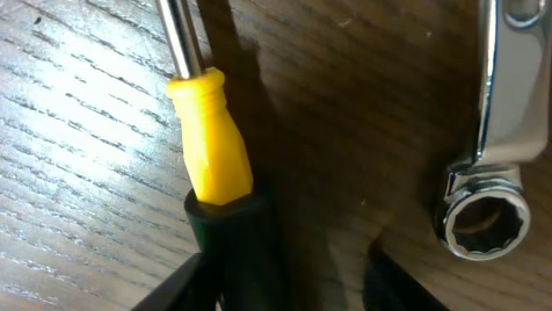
[request] Which is the more distant of pixel (290, 268) and pixel (65, 8)?
[reply] Pixel (290, 268)
[request] Which is the more distant of pixel (347, 17) and pixel (107, 279)?
[reply] Pixel (107, 279)
[request] Which is the more distant of pixel (471, 247) and pixel (160, 272)?
[reply] Pixel (160, 272)
